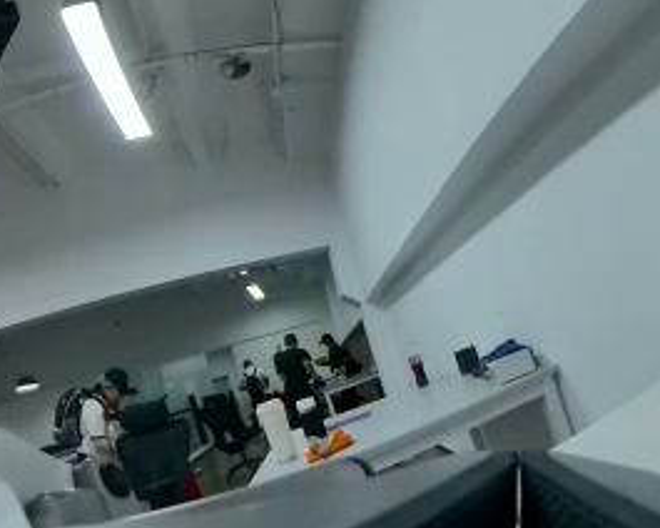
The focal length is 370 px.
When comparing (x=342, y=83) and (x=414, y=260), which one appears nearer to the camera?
(x=414, y=260)

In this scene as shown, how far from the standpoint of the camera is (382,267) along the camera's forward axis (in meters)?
2.51

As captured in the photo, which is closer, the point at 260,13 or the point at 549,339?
the point at 549,339

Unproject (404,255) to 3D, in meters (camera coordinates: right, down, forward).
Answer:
(0.414, -0.050, 2.144)

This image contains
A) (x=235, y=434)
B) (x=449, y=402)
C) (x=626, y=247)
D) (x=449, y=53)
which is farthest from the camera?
(x=235, y=434)

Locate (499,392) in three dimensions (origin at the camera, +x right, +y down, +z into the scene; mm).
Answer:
(487, 402, 1029)

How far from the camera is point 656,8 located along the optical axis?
17.34 inches

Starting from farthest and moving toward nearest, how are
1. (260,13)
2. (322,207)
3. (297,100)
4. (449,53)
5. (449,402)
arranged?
(322,207) → (297,100) → (260,13) → (449,402) → (449,53)

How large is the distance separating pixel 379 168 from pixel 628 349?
1621 millimetres

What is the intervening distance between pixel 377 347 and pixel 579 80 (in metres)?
3.14

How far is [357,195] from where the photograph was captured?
9.344 ft

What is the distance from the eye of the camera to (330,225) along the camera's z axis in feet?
12.89

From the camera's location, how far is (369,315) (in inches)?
144.26

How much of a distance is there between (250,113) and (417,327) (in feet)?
8.17

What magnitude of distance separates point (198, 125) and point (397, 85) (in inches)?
103.14

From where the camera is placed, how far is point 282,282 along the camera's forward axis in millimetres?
6318

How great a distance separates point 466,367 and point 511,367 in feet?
1.78

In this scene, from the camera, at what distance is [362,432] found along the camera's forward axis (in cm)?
122.4

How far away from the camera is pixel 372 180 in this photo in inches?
89.44

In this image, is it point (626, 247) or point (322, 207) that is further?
point (322, 207)

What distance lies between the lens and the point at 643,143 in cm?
55.5

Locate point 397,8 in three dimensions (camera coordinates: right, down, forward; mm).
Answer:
(193, -1057, 1409)

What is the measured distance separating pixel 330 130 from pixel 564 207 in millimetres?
2984
